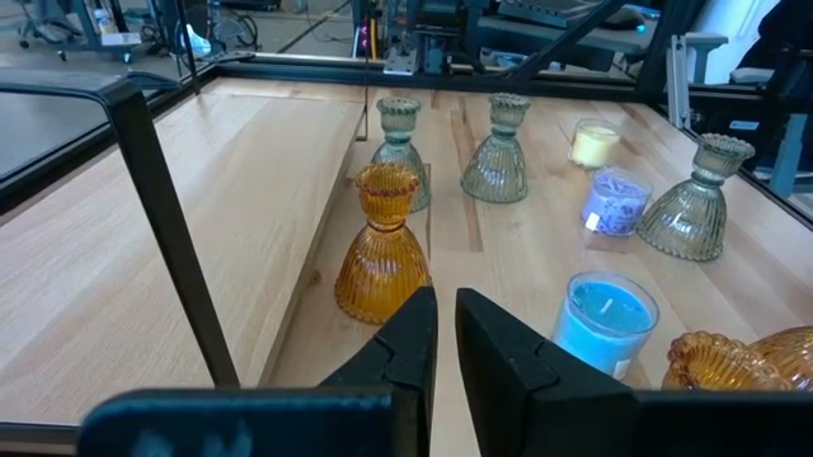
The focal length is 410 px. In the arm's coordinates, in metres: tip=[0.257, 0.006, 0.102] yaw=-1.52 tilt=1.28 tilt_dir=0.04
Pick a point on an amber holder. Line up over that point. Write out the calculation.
Amber holder: pixel (380, 248)
Where the gripper would land: (428, 436)
Offset right in the picture ≈ -0.026 m
Offset up in the picture ≈ 0.122 m
Picture right, in the arm's axes = (cos(yaw), sin(yaw)) = (cos(-1.52), sin(-1.52)) = (0.051, -0.999)
Picture up, in the arm's axes = (-sin(yaw), cos(yaw)) = (0.999, 0.051)
Move = offset right × picture right + offset up × picture up = -0.026 × (0.051, -0.999) + 0.122 × (0.999, 0.051) = (0.121, 0.032) m
New position = tip + move = (0.257, 0.006) + (0.121, 0.032) = (0.378, 0.038) m
Length of the move = √(0.121² + 0.032²) = 0.125 m
Lined up already (within 0.02 m)? 0.125 ≥ 0.02, so no
